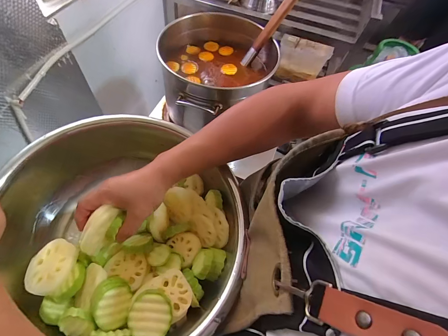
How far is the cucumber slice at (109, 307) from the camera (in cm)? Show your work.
Edges: (110, 276), (110, 331)
True size ≈ 7.1 cm
Size in pixels = 331 − 276 = 55 px
Focal length ≈ 240 px
Distance from the camera = focal length × true size / size in pixels = 240 × 7.1 / 55 = 31.0 cm
